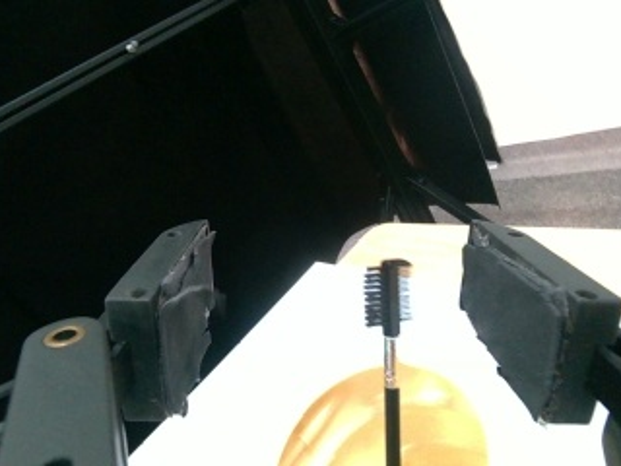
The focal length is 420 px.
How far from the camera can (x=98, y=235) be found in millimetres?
973

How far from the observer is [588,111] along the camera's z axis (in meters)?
1.462

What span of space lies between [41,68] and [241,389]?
34.59 inches

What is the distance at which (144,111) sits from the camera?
0.994 m

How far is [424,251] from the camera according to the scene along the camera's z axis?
414 millimetres

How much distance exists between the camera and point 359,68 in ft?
3.973

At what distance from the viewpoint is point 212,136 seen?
3.619ft

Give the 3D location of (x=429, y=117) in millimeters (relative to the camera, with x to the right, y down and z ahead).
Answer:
(349, -339, 1246)

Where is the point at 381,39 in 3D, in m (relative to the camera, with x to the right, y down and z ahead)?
(0.198, -0.544, 1.190)

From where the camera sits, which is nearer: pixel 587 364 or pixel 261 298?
pixel 587 364

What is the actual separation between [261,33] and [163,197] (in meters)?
0.513

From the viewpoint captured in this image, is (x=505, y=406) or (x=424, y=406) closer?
(x=424, y=406)

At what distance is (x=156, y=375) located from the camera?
0.074 metres

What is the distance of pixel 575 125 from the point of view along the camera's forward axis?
151.2cm

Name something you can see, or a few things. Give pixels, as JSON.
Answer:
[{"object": "small brush", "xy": [389, 292]}]

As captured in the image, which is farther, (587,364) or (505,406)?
(505,406)

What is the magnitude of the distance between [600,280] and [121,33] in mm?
1049

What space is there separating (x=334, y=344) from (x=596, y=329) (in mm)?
291
